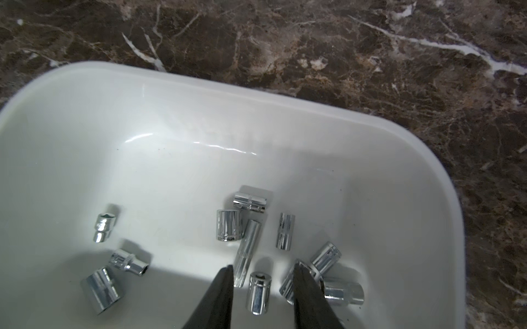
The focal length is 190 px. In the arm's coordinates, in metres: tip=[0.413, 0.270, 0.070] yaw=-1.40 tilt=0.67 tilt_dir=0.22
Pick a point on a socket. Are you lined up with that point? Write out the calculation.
Socket: at (259, 293)
Spot straight below the gripper: (264, 252)
Error right in the picture ≈ -0.003 m
Error up in the picture ≈ -0.026 m
Picture right, in the arm's axes = (cos(yaw), sin(yaw)) = (cos(-1.40), sin(-1.40)) = (0.170, -0.985)
Picture up, in the arm's axes = (-sin(yaw), cos(yaw)) = (0.985, 0.170)
Move = error right * picture right + error up * picture up = -0.003 * (0.170, -0.985) + (-0.026) * (0.985, 0.170) = (-0.026, -0.001) m
Target = tip + move = (0.413, 0.270) + (-0.026, -0.001) = (0.387, 0.269) m
Length of the move = sqrt((-0.026)^2 + (-0.001)^2) = 0.026 m
Lined up (within 0.02 m)? 0.026 >= 0.02, so no
